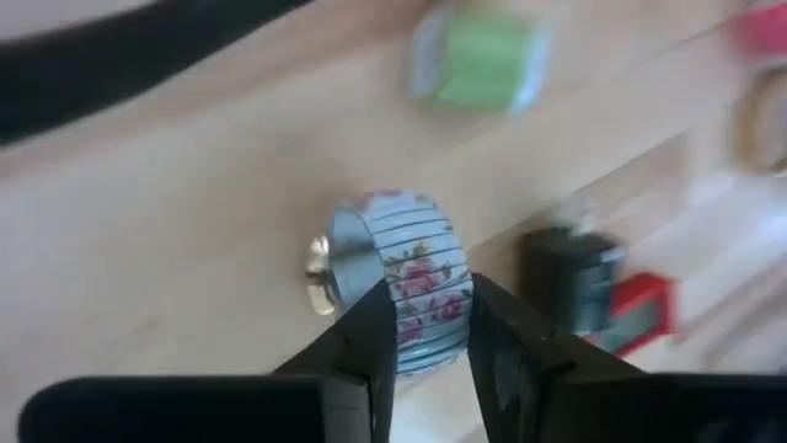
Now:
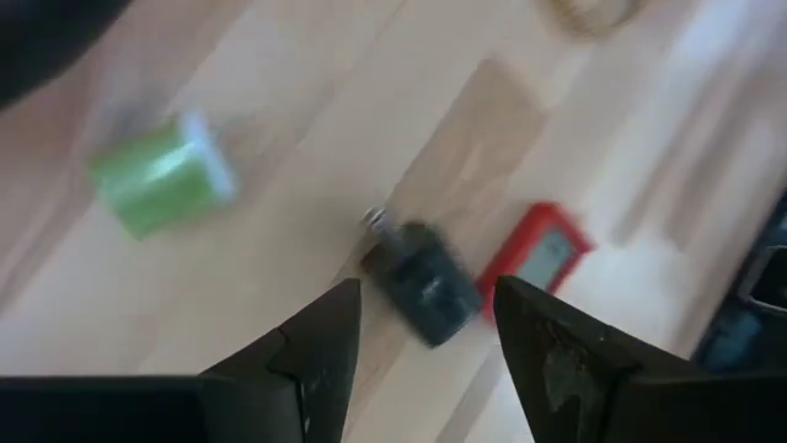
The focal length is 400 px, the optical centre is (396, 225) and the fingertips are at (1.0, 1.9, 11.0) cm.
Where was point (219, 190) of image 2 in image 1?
[520, 96]
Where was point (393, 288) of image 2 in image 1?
[563, 269]
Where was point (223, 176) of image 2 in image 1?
[531, 87]
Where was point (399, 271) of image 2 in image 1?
[574, 258]
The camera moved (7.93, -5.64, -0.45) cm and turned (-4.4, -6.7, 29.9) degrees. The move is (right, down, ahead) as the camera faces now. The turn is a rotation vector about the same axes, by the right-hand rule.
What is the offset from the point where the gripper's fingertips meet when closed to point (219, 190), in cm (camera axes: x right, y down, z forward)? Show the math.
In image 1: (520, 96)
Lens distortion: small
With the camera's turn undone = (520, 96) rotated by (4.4, 6.7, -29.9) degrees = (480, -3)
Disparity in x = 480 - 219 = 261 px
Pixels from centre = 480 - 396 = 84 px
Depth = (focal length × move right - pixels from centre × move ahead) / disparity = (400 × 7.93 - 84 × (-0.45)) / 261 = (3172 - (-37.8)) / 261 = 3209.8 / 261 = 12.3 cm
Right of the camera = (x - centre x) × depth / focal length = (219 - 396) × 12.3 / 400 = -5.4 cm
Down from the camera = (y - centre y) × depth / focal length = (190 - 225) × 12.3 / 400 = -1.1 cm
Offset = (right, down, depth) - fingertips = (-5.4, -1.1, 12.3) - (1.0, 1.9, 11.0) = (-6.4, -3.0, 1.3) cm
Would closing now pinch that exact spot? no
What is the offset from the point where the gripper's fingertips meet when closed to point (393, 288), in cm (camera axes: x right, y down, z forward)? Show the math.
In image 1: (563, 269)
Lens distortion: small
With the camera's turn undone = (563, 269) rotated by (4.4, 6.7, -29.9) degrees = (611, 134)
Disparity in x = 611 - 393 = 218 px
Pixels from centre = 611 - 396 = 215 px
Depth = (focal length × move right - pixels from centre × move ahead) / disparity = (400 × 7.93 - 215 × (-0.45)) / 218 = (3172 - (-96.75)) / 218 = 3268.75 / 218 = 15.0 cm
Right of the camera = (x - centre x) × depth / focal length = (393 - 396) × 15.0 / 400 = -0.1 cm
Down from the camera = (y - centre y) × depth / focal length = (288 - 225) × 15.0 / 400 = 2.4 cm
Offset = (right, down, depth) - fingertips = (-0.1, 2.4, 15.0) - (1.0, 1.9, 11.0) = (-1.1, 0.5, 4.0) cm
Would closing now pinch that exact spot? no
